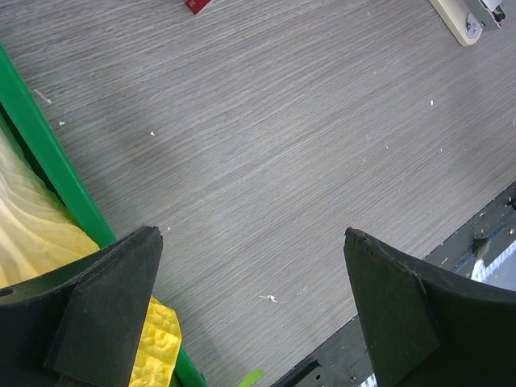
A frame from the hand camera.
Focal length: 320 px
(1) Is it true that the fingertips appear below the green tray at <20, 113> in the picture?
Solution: Yes.
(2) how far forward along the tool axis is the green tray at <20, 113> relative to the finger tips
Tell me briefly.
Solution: Still 36mm.
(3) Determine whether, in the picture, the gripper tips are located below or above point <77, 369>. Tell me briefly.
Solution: In the picture, the gripper tips are above point <77, 369>.
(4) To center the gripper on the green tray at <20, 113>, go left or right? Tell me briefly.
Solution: Easy: left.
